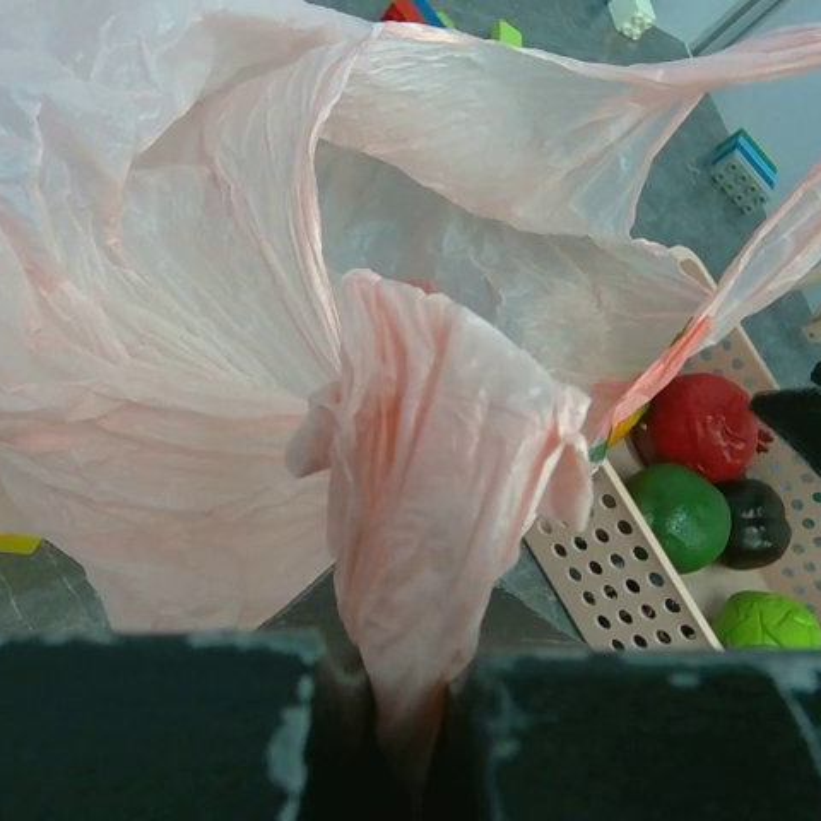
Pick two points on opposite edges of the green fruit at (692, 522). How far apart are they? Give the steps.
Physical span ≈ 6.1 cm
Endpoints: (658, 466), (715, 558)
Span in the image = √((715 − 658)² + (558 − 466)²) = 108 px
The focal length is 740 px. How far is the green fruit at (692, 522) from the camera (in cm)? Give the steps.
Distance from the camera = focal length × physical span / span in the image = 740 × 6.1 / 108 = 41.8 cm
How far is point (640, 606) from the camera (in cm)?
38.6
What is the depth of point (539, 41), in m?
0.684
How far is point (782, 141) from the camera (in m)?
0.869
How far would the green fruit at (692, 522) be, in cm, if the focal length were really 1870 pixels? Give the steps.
Distance from the camera = focal length × physical span / span in the image = 1870 × 6.1 / 108 = 105.6 cm
